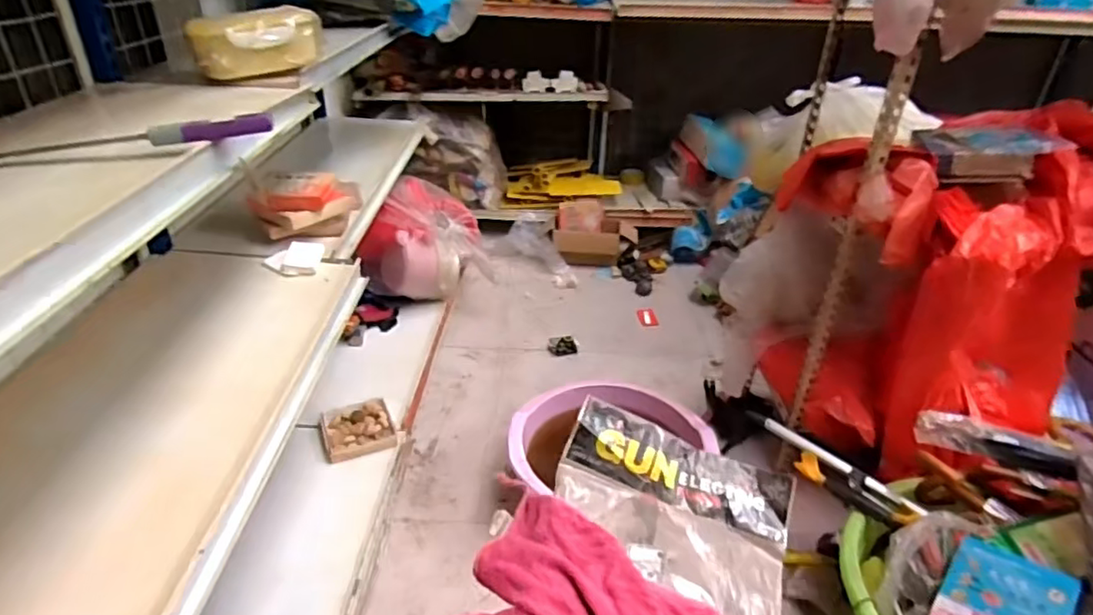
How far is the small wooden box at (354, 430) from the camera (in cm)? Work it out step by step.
Opposite edges: (321, 441), (393, 421)
Real size ≈ 15.8 cm
Size in the image = √((393 − 321)² + (441 − 421)²) = 75 px
Focal length ≈ 610 px
Depth = focal length × real size ÷ size in the image = 610 × 15.8 ÷ 75 = 128.5 cm
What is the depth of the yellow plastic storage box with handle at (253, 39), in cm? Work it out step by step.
Opposite edges: (192, 53), (322, 34)
Real size ≈ 20.8 cm
Size in the image = √((322 − 192)² + (53 − 34)²) = 131 px
Depth = focal length × real size ÷ size in the image = 610 × 20.8 ÷ 131 = 96.9 cm
